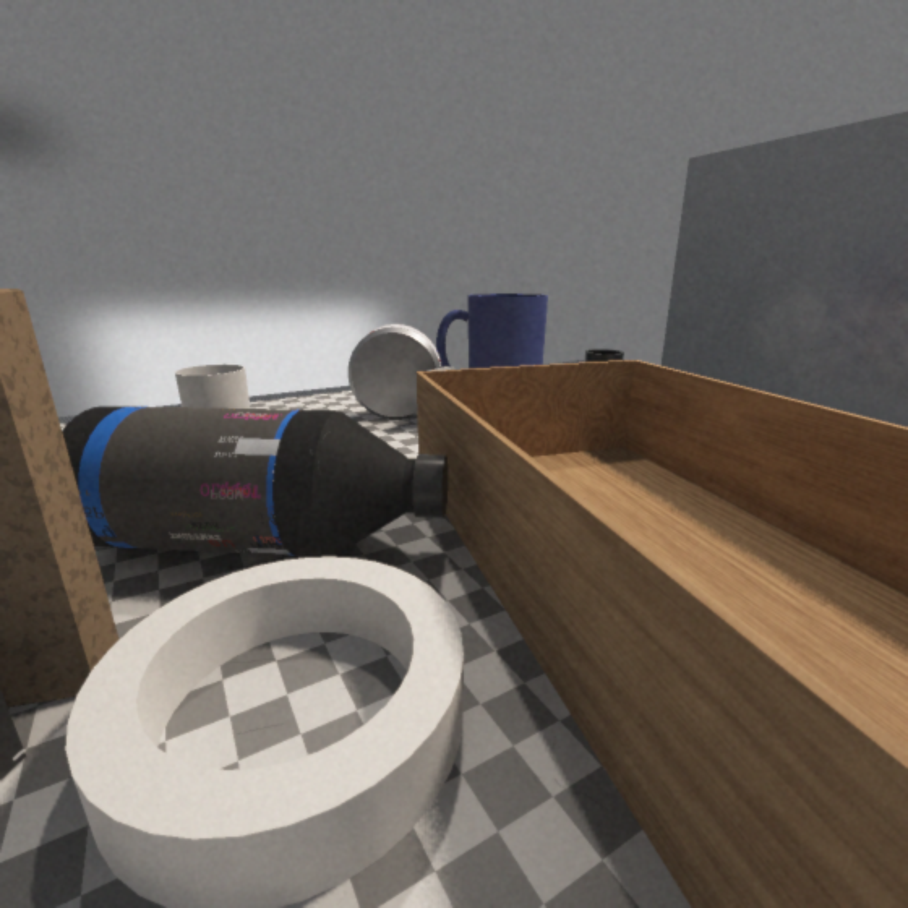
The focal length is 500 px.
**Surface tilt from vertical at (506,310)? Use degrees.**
1

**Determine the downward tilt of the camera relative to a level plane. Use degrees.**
20

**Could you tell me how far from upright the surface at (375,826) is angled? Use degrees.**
0

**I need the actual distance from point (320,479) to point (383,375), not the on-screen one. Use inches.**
10.2

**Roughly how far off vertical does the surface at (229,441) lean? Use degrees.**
52

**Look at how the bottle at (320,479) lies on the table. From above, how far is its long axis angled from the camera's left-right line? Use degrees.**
5

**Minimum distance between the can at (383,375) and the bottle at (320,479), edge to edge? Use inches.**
7.5

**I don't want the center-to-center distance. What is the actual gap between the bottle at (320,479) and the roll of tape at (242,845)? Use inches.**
0.7

